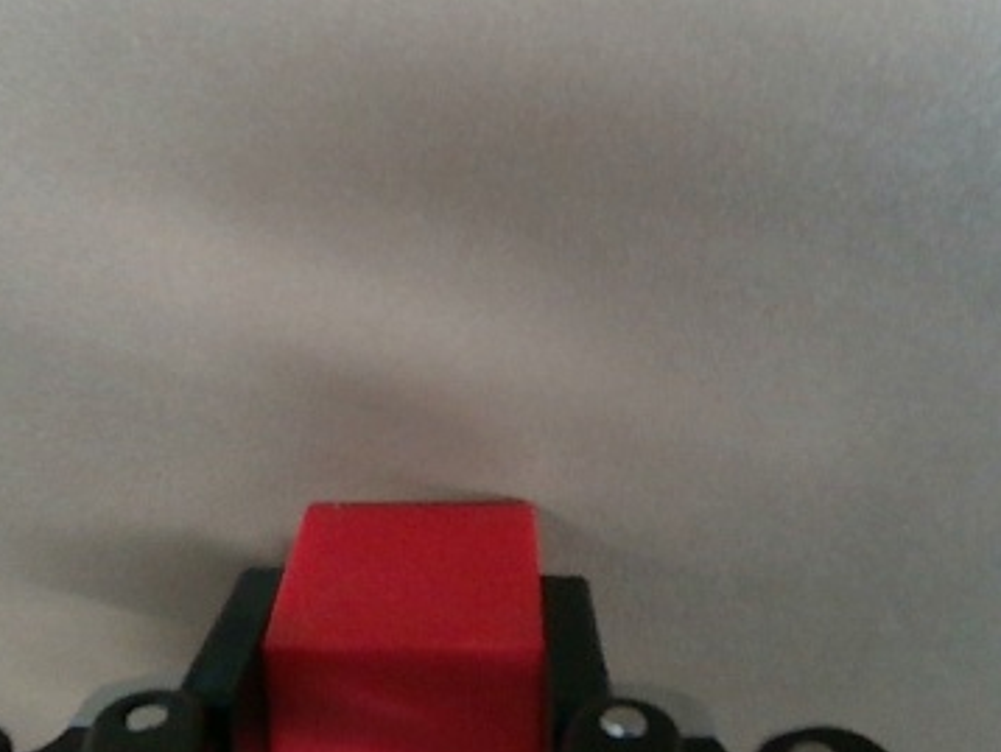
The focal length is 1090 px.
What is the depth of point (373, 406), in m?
0.160
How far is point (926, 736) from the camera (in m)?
0.176
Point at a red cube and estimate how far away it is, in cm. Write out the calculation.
Position in the image: (401, 649)
Edge pixels: (269, 683), (543, 683)
Span in pixels = 543 - 269 = 274 px
True span: about 3.4 cm
Distance from the camera = focal length * true span / span in pixels = 1090 * 3.4 / 274 = 13.5 cm
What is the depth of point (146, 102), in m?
0.147
